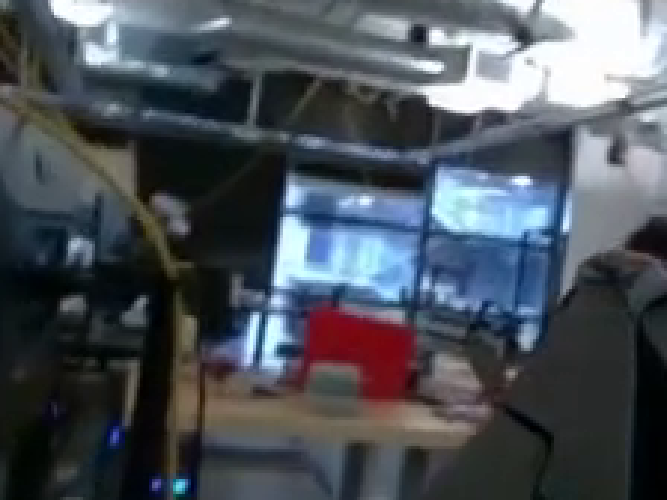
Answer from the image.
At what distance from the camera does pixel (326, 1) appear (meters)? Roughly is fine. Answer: 3.29
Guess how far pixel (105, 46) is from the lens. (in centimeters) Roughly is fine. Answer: 420
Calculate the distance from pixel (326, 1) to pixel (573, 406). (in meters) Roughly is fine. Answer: 3.32
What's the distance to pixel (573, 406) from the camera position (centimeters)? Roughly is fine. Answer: 7
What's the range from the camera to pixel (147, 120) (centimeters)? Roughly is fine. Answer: 421
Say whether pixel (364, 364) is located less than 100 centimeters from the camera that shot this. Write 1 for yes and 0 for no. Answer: 0
